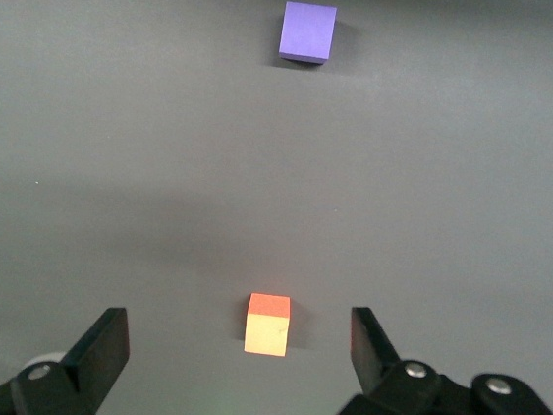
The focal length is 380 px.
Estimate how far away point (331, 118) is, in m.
0.537
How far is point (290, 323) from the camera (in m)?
0.605
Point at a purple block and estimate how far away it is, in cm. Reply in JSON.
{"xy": [307, 23], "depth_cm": 45.7}
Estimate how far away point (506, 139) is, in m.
0.522
